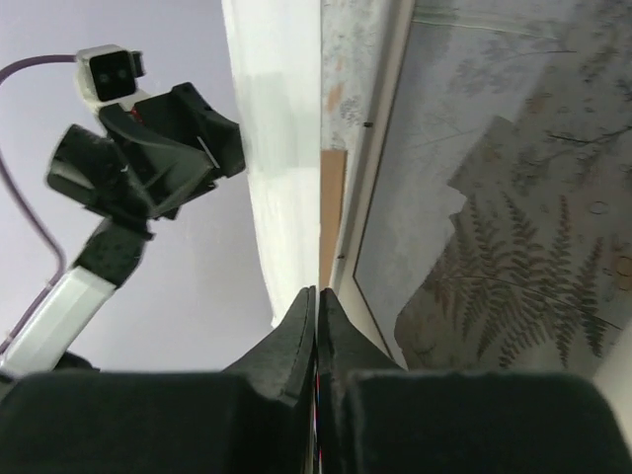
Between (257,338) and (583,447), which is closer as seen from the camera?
(583,447)

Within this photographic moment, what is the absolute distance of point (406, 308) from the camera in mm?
350

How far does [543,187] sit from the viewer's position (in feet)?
0.679

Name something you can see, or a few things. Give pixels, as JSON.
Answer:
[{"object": "sheet", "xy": [287, 148]}]

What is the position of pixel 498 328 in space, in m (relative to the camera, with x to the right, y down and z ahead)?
(0.102, 0.051, 0.236)

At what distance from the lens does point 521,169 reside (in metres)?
0.222

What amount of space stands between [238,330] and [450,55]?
0.803 m

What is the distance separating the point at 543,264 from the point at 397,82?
238 mm

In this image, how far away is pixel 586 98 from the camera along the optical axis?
0.184 metres

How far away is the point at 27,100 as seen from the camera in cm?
77.9

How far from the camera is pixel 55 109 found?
2.600ft

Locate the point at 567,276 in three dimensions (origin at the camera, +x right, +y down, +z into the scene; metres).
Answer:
(0.114, 0.018, 0.191)

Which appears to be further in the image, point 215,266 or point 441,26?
point 215,266

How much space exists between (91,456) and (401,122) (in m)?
0.372

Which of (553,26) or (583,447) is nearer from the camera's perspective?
(583,447)

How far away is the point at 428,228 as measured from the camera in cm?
32.0

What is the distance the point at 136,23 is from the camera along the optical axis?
793 millimetres

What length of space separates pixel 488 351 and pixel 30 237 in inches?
34.81
